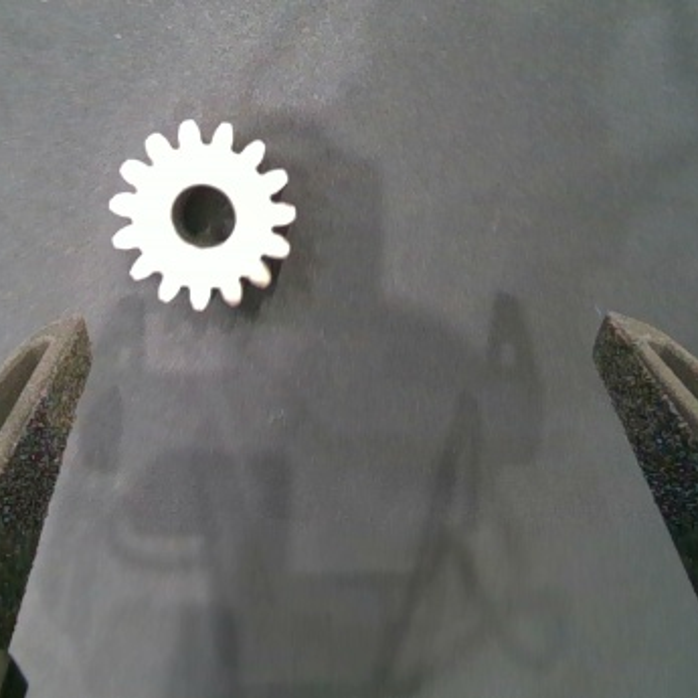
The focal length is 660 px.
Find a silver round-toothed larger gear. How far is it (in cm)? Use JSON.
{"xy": [203, 235], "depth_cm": 16.5}
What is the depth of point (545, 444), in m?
0.193
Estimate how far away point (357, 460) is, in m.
0.193
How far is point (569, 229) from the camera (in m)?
0.178
